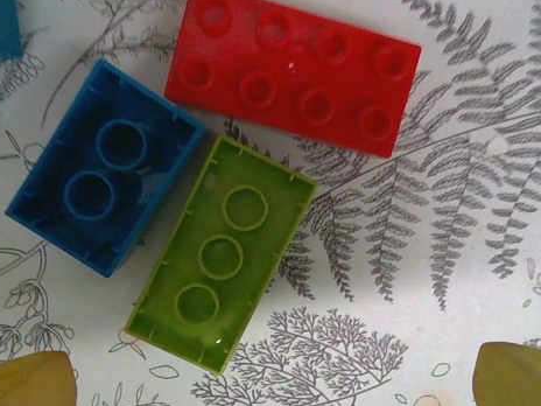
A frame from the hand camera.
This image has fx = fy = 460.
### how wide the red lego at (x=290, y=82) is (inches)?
1.2 in

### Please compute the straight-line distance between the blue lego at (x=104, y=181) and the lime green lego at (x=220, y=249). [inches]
1.5 in

